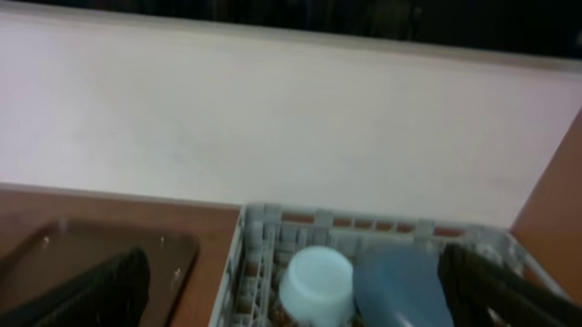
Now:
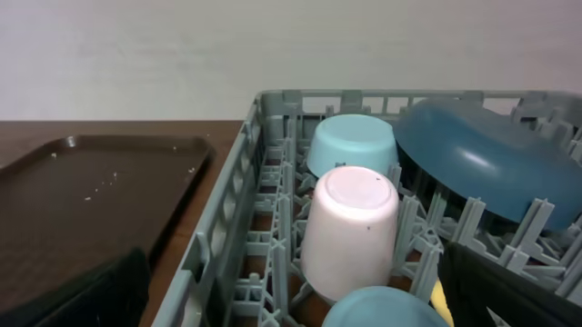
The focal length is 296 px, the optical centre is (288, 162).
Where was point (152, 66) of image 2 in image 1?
[148, 154]
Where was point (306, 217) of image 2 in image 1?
out of view
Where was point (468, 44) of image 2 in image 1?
[428, 167]
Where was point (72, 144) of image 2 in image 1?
[64, 229]
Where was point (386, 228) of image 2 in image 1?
out of view
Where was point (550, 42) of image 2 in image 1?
[493, 172]
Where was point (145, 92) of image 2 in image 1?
[138, 173]
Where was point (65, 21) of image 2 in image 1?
[71, 110]
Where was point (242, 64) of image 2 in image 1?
[231, 162]
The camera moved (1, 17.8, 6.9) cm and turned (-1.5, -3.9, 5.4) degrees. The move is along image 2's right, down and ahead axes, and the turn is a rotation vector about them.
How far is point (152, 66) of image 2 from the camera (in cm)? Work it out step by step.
In image 1: (148, 154)
Lens distortion: small
Without the rotation = (148, 154) rotated by (1.5, 3.9, -5.4) degrees = (171, 159)
Parallax in y = 159 − 66 = 93 px
Pixels from centre = 159 − 162 = -3 px
Depth = (focal length × move down − pixels from centre × move ahead) ÷ parallax = (296 × 17.8 − (-3) × 6.9) ÷ 93 = (5268.8 − (-20.7)) ÷ 93 = 5289.5 ÷ 93 = 56.9 cm
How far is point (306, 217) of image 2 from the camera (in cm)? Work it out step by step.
In image 1: out of view, so can't triangulate
Depth by eye ≈ 34.4 cm
